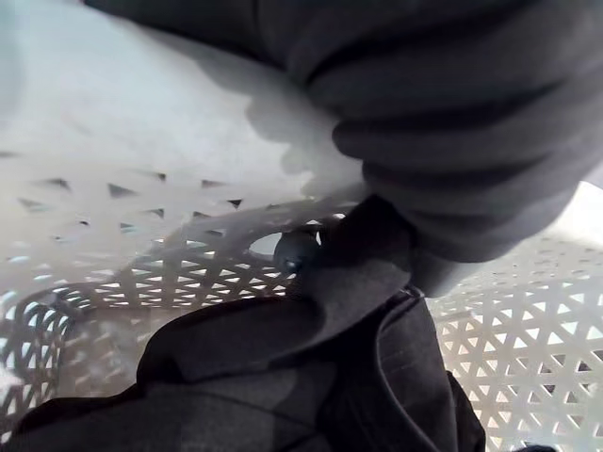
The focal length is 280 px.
> Let me know the depth of point (156, 160). Tell me briefly.
Depth: 72 millimeters.
> Quick one: depth of point (159, 178)? Answer in a sentence.
The depth is 78 millimeters.
> Please estimate how far point (495, 209) lies from point (438, 250). Answer in a sentence.
It's about 23 millimeters.
> Is it point (438, 250) or point (120, 340) that's farther from the camera? Tell me briefly.
Looks like point (120, 340).
> What depth does the camera see point (465, 250) at? Tell me briefly.
80 millimeters, roughly.
> Depth of point (220, 169) from the viewer? Tell me briefly.
Close to 77 millimeters.
> What's the range from the camera to point (495, 209)? Answer in a sentence.
The depth is 65 millimeters.
